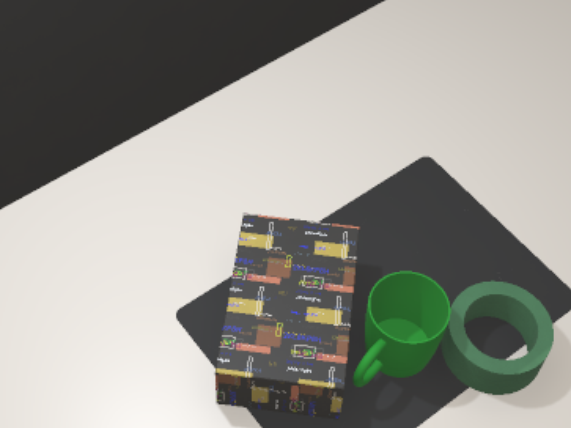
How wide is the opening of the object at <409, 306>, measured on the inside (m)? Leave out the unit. 0.08
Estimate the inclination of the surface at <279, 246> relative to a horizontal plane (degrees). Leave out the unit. 0
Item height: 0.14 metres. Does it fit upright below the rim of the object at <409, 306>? No
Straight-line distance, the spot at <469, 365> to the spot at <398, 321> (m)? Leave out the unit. 0.10
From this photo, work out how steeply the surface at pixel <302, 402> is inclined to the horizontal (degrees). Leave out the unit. 90
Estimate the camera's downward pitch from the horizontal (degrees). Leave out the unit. 55
